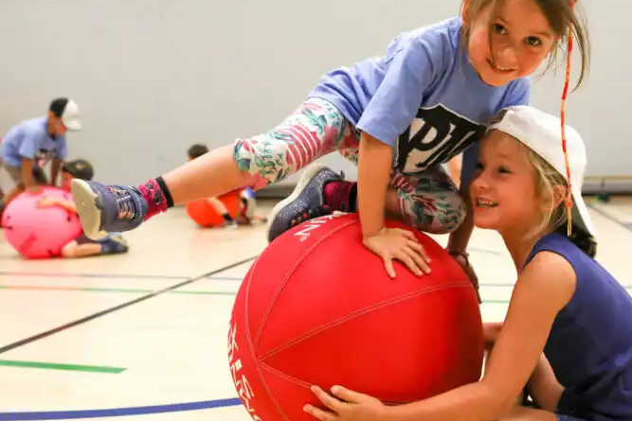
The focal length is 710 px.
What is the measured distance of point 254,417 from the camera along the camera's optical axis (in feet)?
5.30

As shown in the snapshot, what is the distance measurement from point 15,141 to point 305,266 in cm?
577

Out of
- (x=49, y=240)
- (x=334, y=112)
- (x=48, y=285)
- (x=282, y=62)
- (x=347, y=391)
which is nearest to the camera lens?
(x=347, y=391)

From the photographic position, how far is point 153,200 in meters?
2.02

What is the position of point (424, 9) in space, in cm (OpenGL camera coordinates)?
(129, 241, -839)

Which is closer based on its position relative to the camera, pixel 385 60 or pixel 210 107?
pixel 385 60

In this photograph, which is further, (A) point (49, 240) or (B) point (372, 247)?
(A) point (49, 240)

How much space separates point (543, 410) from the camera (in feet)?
5.12

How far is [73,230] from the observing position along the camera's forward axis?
5079mm

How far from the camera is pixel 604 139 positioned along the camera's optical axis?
805 centimetres

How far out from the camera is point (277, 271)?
1586mm

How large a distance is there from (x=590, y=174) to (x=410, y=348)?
24.1 ft

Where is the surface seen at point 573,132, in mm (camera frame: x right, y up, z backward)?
(589, 178, -1589)

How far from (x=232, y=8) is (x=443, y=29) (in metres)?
7.68

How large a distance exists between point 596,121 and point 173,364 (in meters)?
6.92

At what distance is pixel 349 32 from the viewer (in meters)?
8.64

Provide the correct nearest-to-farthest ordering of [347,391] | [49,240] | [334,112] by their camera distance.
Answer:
[347,391], [334,112], [49,240]

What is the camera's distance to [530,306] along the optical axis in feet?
4.47

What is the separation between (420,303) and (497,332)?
1.46 ft

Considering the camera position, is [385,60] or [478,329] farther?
[385,60]

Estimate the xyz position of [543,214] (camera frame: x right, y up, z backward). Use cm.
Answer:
(50, -1, -153)

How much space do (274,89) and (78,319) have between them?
614 centimetres

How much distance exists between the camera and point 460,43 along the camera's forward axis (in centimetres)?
174
